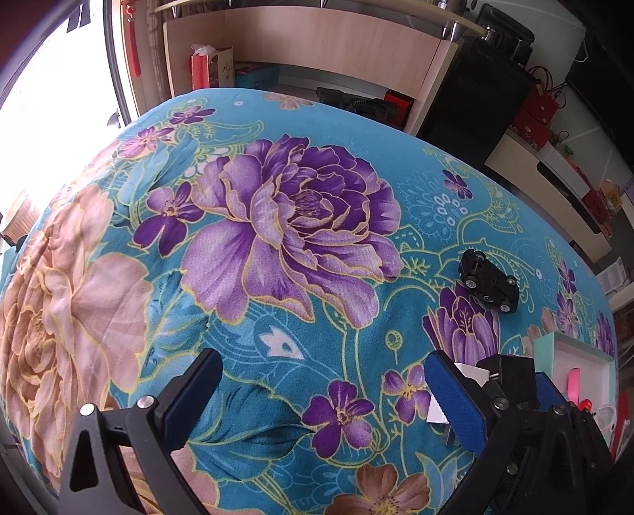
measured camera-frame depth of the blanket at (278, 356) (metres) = 0.141
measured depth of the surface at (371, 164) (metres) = 0.237
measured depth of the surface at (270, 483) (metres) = 0.103
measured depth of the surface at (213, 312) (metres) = 0.145
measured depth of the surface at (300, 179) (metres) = 0.211
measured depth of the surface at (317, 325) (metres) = 0.155
